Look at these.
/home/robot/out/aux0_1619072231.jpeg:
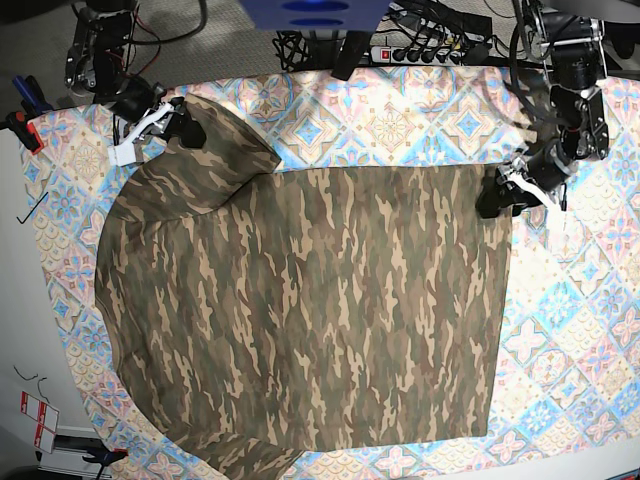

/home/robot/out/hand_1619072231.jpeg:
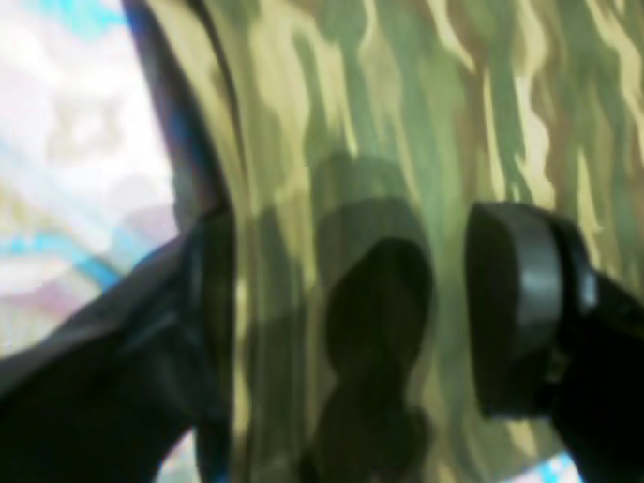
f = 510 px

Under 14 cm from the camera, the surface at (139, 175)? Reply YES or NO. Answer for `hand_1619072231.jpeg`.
YES.

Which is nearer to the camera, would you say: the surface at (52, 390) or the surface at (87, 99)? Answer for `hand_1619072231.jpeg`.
The surface at (52, 390).

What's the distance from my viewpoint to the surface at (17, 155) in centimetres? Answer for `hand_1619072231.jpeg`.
Approx. 10.5 cm.

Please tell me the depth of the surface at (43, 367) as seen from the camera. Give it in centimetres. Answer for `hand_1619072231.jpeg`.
Approx. 6.8 cm.

